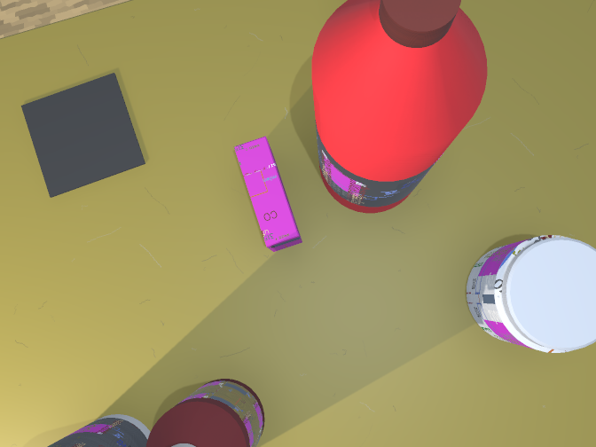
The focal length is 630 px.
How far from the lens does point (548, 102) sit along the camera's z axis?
541 millimetres

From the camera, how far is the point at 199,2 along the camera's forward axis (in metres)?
0.567

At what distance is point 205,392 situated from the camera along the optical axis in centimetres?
45.7

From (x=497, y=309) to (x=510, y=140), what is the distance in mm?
177

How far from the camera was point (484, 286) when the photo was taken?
1.510 ft

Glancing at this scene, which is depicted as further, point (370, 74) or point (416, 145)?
point (416, 145)

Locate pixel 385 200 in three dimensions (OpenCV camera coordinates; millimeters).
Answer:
(66, -17, 469)

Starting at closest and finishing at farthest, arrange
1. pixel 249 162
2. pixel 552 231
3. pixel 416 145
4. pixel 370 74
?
1. pixel 370 74
2. pixel 416 145
3. pixel 249 162
4. pixel 552 231

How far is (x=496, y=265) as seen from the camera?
446 mm

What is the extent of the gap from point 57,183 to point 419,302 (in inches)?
12.99

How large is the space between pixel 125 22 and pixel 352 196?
10.71 inches

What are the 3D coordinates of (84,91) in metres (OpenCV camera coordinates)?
(-0.188, -0.116, 0.561)

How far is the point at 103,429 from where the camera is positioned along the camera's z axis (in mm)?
475

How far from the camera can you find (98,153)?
0.554 m

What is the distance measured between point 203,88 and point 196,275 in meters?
0.165

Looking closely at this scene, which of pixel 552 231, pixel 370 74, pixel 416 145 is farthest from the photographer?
pixel 552 231

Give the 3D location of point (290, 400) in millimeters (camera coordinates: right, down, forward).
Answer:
(-6, 148, 525)

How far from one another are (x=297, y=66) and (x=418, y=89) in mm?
300

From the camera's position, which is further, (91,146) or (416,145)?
(91,146)

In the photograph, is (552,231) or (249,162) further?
(552,231)

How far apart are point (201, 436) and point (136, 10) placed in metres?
0.380

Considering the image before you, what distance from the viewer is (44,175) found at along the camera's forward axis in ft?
1.818

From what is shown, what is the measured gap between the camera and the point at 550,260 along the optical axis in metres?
0.413
